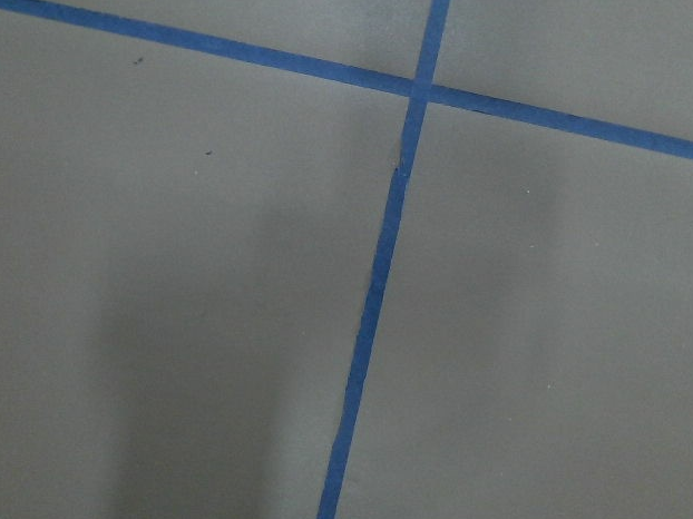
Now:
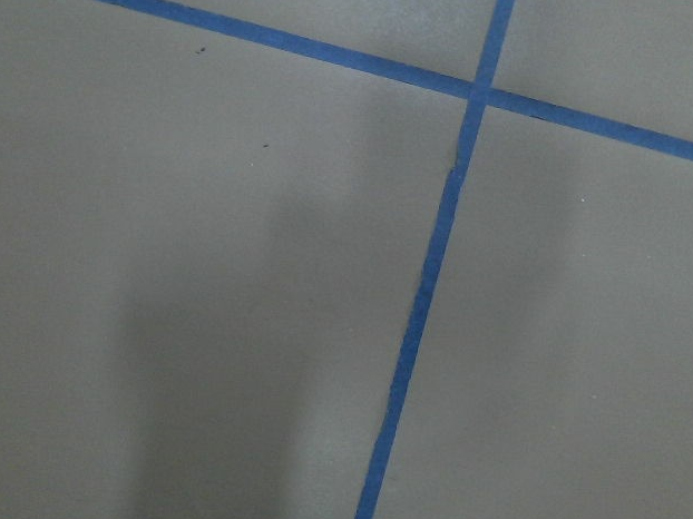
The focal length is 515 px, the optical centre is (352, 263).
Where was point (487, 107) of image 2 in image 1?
[429, 104]
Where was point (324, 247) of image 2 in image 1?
[273, 252]
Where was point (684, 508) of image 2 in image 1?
[645, 494]
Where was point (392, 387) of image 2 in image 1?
[348, 387]
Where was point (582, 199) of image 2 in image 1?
[527, 191]
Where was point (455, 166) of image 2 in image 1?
[399, 164]
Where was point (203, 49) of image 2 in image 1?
[141, 59]
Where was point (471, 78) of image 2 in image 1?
[412, 76]
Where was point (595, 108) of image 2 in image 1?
[536, 100]
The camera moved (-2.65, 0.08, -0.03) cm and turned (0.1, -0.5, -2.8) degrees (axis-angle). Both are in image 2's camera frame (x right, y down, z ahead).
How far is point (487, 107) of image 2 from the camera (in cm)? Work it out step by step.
Match in image 1: (429, 104)
Lens distortion: small
With the camera's turn undone = (429, 104) rotated by (-0.1, 0.5, 2.8) degrees = (441, 109)
Shift in x = 441 - 487 = -46 px
Pixels from centre = 441 - 352 = 89 px
Depth = (focal length * move right - pixels from centre * move ahead) / shift = (515 * (-2.65) - 89 * (-0.03)) / (-46) = (-1364.75 - (-2.67)) / (-46) = -1362.08 / (-46) = 29.6 cm
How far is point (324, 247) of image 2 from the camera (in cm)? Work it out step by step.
Match in image 1: (273, 252)
Lens distortion: small
With the camera's turn undone = (273, 252) rotated by (-0.1, 0.5, 2.8) degrees = (278, 249)
Shift in x = 278 - 324 = -46 px
Pixels from centre = 278 - 352 = -74 px
Depth = (focal length * move right - pixels from centre * move ahead) / shift = (515 * (-2.65) - (-74) * (-0.03)) / (-46) = (-1364.75 - 2.22) / (-46) = -1366.97 / (-46) = 29.7 cm
